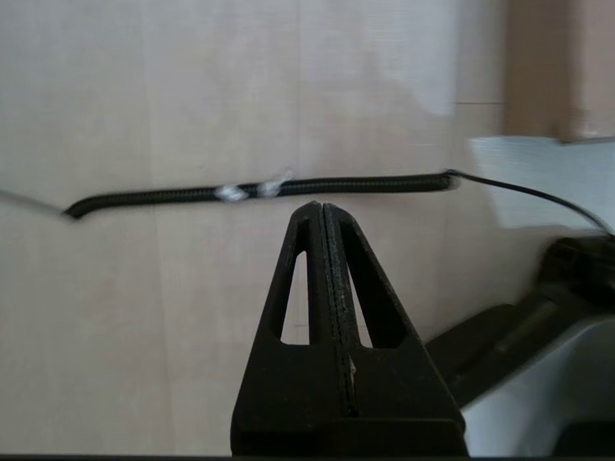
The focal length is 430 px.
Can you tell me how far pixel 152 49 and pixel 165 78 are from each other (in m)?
0.04

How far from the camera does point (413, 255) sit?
0.62 meters

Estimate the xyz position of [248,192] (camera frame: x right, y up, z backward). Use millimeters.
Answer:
(-84, 53, -587)

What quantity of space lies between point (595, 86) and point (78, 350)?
0.78 m

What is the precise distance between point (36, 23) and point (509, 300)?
2.492 feet

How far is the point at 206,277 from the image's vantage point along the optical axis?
64.0 centimetres

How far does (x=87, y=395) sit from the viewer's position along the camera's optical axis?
2.303ft

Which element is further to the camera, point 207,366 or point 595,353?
point 207,366

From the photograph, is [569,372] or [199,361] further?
[199,361]

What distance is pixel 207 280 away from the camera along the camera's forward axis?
641 mm

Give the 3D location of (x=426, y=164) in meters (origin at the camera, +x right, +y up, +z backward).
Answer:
(0.160, 0.090, -0.587)

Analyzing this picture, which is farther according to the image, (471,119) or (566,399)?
(471,119)

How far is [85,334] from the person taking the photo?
67.0 centimetres

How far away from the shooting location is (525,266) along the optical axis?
63.1 centimetres

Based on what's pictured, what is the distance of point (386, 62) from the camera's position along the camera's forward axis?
54.0 centimetres

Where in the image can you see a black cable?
(251, 190)

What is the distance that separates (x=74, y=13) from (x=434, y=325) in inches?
26.00

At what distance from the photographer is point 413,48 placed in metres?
0.54
